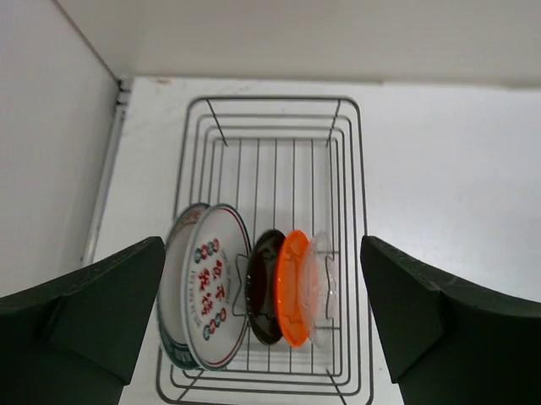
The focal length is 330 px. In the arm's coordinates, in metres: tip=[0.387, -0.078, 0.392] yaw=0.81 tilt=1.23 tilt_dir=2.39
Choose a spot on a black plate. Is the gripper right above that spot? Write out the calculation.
Black plate: pixel (264, 257)
Where the gripper would land: (275, 291)
Error right in the picture ≈ -0.015 m
Error up in the picture ≈ 0.043 m
Picture right, in the arm's axes = (cos(yaw), sin(yaw)) = (cos(0.81), sin(0.81)) = (0.689, 0.724)
Picture up, in the arm's axes = (-sin(yaw), cos(yaw)) = (-0.724, 0.689)
Move = error right * picture right + error up * picture up = -0.015 * (0.689, 0.724) + 0.043 * (-0.724, 0.689) = (-0.041, 0.019) m
Target = tip + move = (0.387, -0.078) + (-0.041, 0.019) = (0.346, -0.059) m
Distance to move = sqrt((-0.041)^2 + 0.019^2) = 0.045 m
Lined up (within 0.02 m)? 0.045 >= 0.02, so no
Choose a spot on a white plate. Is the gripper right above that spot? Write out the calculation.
White plate: pixel (215, 320)
Where the gripper would land: (275, 291)
Error right in the picture ≈ -0.079 m
Error up in the picture ≈ -0.029 m
Picture right, in the arm's axes = (cos(yaw), sin(yaw)) = (cos(0.81), sin(0.81)) = (0.689, 0.724)
Picture up, in the arm's axes = (-sin(yaw), cos(yaw)) = (-0.724, 0.689)
Move = error right * picture right + error up * picture up = -0.079 * (0.689, 0.724) + (-0.029) * (-0.724, 0.689) = (-0.033, -0.077) m
Target = tip + move = (0.387, -0.078) + (-0.033, -0.077) = (0.354, -0.155) m
Distance to move = sqrt((-0.033)^2 + (-0.077)^2) = 0.084 m
Lined up (within 0.02 m)? 0.084 >= 0.02, so no
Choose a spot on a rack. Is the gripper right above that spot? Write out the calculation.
Rack: pixel (279, 158)
Where the gripper would land: (275, 291)
Error right in the picture ≈ 0.004 m
Error up in the picture ≈ 0.236 m
Picture right, in the arm's axes = (cos(yaw), sin(yaw)) = (cos(0.81), sin(0.81)) = (0.689, 0.724)
Picture up, in the arm's axes = (-sin(yaw), cos(yaw)) = (-0.724, 0.689)
Move = error right * picture right + error up * picture up = 0.004 * (0.689, 0.724) + 0.236 * (-0.724, 0.689) = (-0.168, 0.165) m
Target = tip + move = (0.387, -0.078) + (-0.168, 0.165) = (0.219, 0.087) m
Distance to move = sqrt((-0.168)^2 + 0.165^2) = 0.235 m
Lined up (within 0.02 m)? 0.235 >= 0.02, so no
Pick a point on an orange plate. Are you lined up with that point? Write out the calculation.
Orange plate: pixel (296, 244)
Where the gripper would land: (275, 291)
Error right in the picture ≈ 0.026 m
Error up in the picture ≈ 0.063 m
Picture right, in the arm's axes = (cos(yaw), sin(yaw)) = (cos(0.81), sin(0.81)) = (0.689, 0.724)
Picture up, in the arm's axes = (-sin(yaw), cos(yaw)) = (-0.724, 0.689)
Move = error right * picture right + error up * picture up = 0.026 * (0.689, 0.724) + 0.063 * (-0.724, 0.689) = (-0.028, 0.062) m
Target = tip + move = (0.387, -0.078) + (-0.028, 0.062) = (0.359, -0.016) m
Distance to move = sqrt((-0.028)^2 + 0.062^2) = 0.068 m
Lined up (within 0.02 m)? 0.068 >= 0.02, so no
